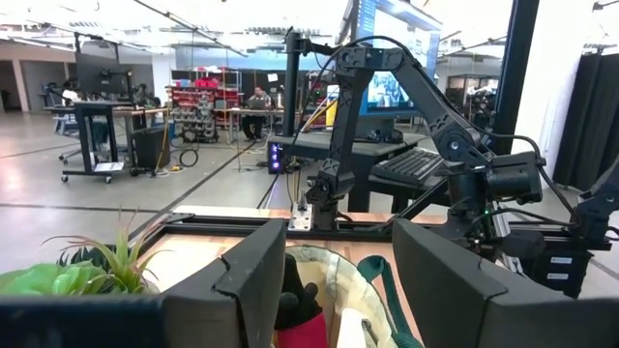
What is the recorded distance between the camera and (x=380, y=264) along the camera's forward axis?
0.325m

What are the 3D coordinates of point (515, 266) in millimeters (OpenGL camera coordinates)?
(400, -176, -608)

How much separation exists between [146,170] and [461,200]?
13.606ft

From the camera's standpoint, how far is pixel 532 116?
359.6 cm

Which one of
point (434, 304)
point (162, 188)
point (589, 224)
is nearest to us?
point (434, 304)

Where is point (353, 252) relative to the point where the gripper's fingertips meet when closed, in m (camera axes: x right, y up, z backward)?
(0.076, -0.139, -0.543)

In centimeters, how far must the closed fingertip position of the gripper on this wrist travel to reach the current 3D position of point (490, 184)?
46.2

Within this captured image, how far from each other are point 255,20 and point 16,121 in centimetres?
423.0

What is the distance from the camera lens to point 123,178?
3.690m

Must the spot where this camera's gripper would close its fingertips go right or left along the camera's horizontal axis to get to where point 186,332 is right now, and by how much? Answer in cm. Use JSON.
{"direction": "left", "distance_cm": 2.6}

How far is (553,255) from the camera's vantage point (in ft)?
2.277

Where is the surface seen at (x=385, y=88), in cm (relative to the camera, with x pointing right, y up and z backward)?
(26.0, 31.4, -111.1)

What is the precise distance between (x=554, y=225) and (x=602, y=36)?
13.871 feet

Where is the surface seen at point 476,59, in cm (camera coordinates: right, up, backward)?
(255.0, 182.3, -482.5)

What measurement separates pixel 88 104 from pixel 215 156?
184.1 centimetres

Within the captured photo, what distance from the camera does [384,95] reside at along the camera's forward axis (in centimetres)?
111.4

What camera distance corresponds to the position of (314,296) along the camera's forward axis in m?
0.352

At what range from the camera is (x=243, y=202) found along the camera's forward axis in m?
3.115

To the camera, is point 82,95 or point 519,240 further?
point 82,95

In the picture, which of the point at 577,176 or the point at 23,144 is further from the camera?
the point at 23,144

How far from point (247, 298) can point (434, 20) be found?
1.508 m

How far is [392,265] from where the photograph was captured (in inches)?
23.91

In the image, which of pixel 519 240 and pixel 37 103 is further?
pixel 37 103

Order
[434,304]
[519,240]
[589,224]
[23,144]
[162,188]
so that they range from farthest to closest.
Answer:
1. [23,144]
2. [162,188]
3. [589,224]
4. [519,240]
5. [434,304]

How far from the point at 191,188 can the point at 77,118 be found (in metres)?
1.486

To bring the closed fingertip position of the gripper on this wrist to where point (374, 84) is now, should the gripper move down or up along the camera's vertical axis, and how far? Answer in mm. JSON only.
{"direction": "up", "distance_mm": 330}

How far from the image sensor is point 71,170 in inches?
142.74
